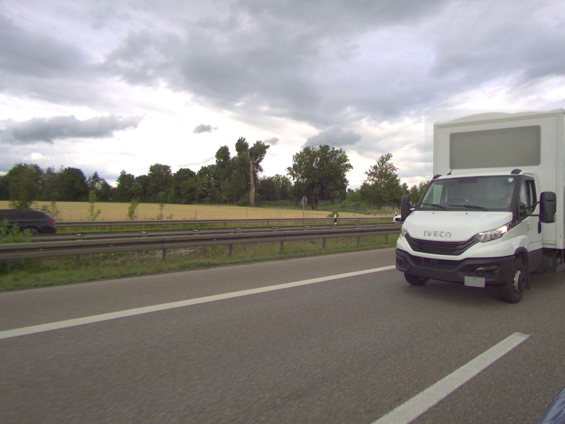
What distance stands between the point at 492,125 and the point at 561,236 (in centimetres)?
270

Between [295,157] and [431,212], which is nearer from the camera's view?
[431,212]

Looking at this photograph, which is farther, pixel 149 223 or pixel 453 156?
pixel 149 223

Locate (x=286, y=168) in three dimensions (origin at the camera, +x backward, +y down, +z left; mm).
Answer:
(-79066, -9255, -1001)

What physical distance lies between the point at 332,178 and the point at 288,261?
65526mm

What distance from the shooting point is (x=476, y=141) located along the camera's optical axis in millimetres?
7759

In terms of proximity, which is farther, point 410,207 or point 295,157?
point 295,157

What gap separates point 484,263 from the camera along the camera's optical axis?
18.0ft

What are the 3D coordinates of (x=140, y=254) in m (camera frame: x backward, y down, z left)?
(-12.52, 1.43, 4.93)

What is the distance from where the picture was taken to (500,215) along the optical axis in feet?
18.7

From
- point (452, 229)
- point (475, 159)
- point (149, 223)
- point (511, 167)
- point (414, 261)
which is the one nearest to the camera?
point (452, 229)

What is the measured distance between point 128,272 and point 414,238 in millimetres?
6165

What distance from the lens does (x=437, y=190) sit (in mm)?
7434

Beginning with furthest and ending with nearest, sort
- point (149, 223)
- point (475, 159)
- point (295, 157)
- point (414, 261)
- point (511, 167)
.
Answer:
point (295, 157) > point (149, 223) > point (475, 159) > point (511, 167) > point (414, 261)

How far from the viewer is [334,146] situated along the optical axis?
7769 cm

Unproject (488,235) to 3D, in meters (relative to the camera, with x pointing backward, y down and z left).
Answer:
(-5.72, 0.37, -3.40)

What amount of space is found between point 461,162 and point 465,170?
8.2 inches

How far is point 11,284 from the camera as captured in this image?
684cm

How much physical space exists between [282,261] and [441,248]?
4949 mm

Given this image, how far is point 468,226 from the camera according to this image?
581cm

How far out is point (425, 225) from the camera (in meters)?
6.46

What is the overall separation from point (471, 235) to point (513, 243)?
607 mm

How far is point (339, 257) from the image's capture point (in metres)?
10.9
